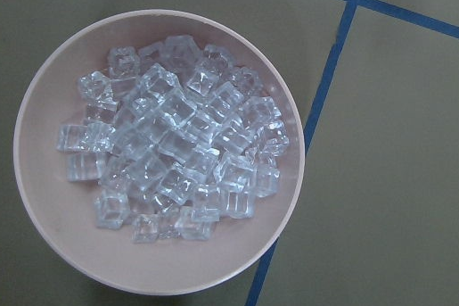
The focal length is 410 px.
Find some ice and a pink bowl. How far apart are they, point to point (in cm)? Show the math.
Ice: at (86, 167), depth: about 33.2 cm
Pink bowl: at (164, 268), depth: about 32.3 cm
Difference across the image: about 10.1 cm
Depth difference = 33.2 - 32.3 = 0.9 cm
Distance = sqrt(difference across the image^2 + depth difference^2) = sqrt(10.1^2 + 0.9^2) = 10.1 cm
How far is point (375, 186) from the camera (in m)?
0.39
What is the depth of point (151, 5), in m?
0.37
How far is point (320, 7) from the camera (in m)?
0.38
